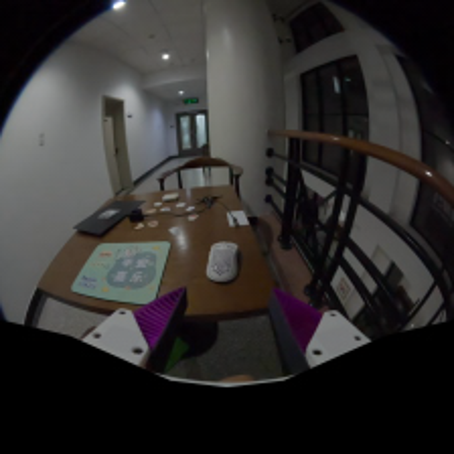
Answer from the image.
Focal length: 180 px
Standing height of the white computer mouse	0.037 m.
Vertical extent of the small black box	0.029 m.
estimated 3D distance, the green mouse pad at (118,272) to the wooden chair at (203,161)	1.314 m.
